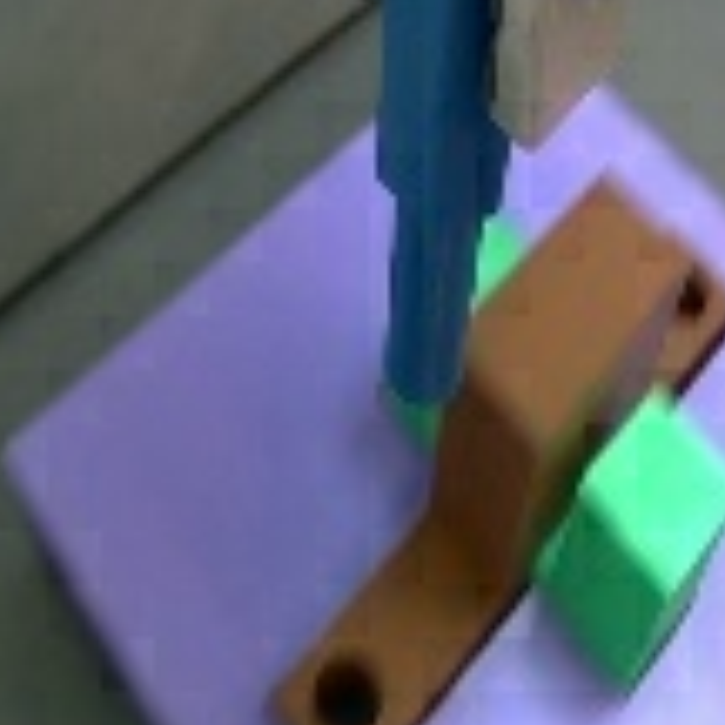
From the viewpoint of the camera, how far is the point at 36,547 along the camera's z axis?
1.228ft

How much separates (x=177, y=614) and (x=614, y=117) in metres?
0.21

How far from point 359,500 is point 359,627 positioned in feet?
0.11

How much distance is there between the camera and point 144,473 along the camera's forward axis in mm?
325

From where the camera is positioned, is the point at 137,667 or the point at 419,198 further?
the point at 137,667

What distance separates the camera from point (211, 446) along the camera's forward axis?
12.98 inches

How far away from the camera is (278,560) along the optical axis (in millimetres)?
315

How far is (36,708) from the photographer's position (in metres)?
0.35

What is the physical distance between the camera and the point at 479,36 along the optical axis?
0.14 m

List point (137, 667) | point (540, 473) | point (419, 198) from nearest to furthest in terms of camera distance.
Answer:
point (419, 198) → point (540, 473) → point (137, 667)

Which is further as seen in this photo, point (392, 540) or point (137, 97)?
point (137, 97)

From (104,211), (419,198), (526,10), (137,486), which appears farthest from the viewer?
(104,211)

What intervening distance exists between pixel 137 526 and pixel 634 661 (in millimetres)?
145

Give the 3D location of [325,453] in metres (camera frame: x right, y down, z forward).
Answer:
(-0.011, 0.020, 0.329)

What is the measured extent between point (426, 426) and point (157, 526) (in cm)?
8.3

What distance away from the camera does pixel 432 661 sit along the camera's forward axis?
11.59 inches

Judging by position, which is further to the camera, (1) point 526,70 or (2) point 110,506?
(2) point 110,506

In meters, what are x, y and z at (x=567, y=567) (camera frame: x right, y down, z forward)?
(0.056, 0.041, 0.291)

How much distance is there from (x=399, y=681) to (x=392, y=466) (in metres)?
0.05

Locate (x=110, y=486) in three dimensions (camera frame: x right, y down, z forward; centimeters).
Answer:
(-7.5, 2.7, 32.3)

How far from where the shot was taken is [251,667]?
0.30 meters

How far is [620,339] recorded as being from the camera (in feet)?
0.83

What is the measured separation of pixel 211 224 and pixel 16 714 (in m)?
0.16
